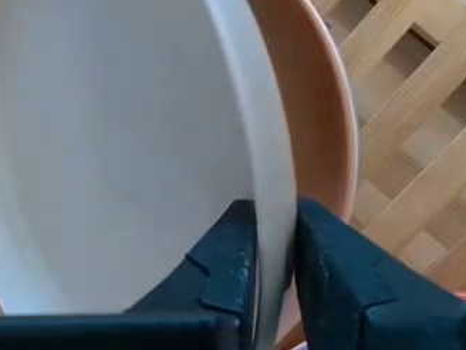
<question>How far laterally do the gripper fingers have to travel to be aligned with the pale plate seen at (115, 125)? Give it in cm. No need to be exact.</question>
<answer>Left: 5 centimeters.</answer>
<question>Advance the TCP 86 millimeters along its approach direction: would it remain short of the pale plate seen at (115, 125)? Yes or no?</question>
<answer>No.</answer>
